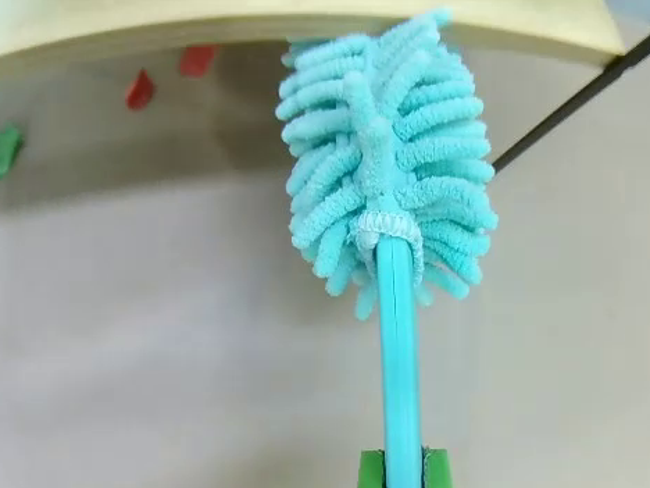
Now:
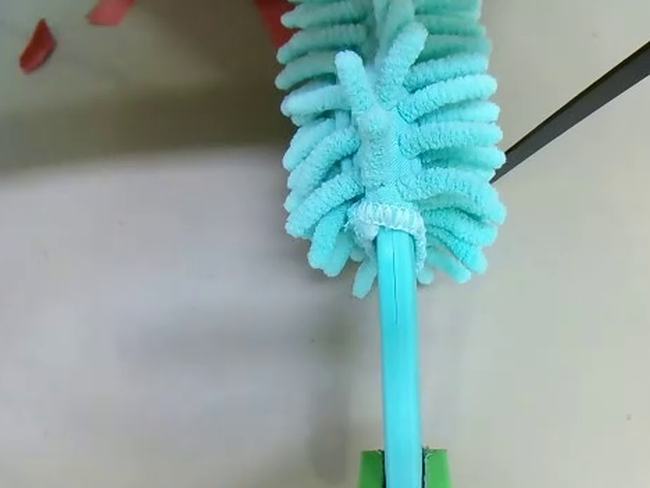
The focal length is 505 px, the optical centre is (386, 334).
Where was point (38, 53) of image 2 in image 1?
[141, 95]
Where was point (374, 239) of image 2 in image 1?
moved
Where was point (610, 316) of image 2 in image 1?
[572, 273]
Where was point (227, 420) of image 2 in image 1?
[321, 356]
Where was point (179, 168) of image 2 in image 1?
[272, 184]
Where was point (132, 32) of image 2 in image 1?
[218, 83]
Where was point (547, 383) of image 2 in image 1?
[534, 321]
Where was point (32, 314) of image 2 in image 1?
[166, 291]
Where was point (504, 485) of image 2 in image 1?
[513, 394]
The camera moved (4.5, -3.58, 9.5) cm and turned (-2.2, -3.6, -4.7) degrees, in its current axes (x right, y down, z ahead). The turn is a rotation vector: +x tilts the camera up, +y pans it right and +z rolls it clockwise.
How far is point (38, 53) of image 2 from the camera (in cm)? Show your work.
Same point in image 1: (141, 95)
Lens distortion: too large to triangulate
Estimated depth ≈ 17.7 cm
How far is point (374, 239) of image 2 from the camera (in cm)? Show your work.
Same point in image 1: it moved, so can't triangulate
Estimated depth ≈ 13.0 cm
